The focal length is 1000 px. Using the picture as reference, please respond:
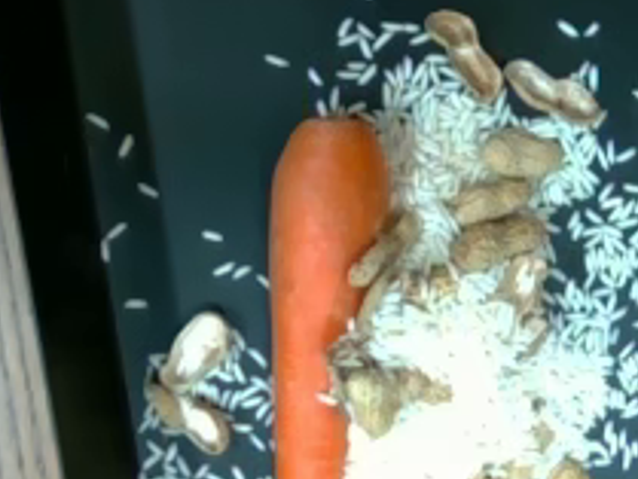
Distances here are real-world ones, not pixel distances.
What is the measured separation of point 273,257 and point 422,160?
0.05 m

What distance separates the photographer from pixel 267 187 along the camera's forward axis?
0.28 m

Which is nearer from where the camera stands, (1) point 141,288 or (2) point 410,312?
(2) point 410,312

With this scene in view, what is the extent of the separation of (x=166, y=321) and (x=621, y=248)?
131 mm

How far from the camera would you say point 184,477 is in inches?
11.47

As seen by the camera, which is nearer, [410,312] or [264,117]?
[410,312]

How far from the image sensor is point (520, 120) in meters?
0.28

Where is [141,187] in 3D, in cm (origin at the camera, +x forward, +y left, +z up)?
(28.5, 5.1, 1.4)

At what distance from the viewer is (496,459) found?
0.917 ft

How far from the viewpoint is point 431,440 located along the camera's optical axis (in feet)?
0.90

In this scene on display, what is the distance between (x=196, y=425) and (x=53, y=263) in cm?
6.2

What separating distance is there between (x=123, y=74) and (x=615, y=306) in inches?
6.04

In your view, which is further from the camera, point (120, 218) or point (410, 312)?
point (120, 218)

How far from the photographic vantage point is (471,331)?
0.27 metres

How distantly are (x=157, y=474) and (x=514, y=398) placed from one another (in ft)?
0.35

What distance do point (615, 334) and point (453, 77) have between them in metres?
0.09

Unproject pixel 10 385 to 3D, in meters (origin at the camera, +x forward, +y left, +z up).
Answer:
(0.293, 0.092, -0.044)

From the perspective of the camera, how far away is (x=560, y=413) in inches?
11.12

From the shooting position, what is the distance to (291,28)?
10.98 inches

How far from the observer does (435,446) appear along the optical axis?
10.85 inches

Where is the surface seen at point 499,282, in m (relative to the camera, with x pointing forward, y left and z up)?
(0.264, -0.048, -0.012)
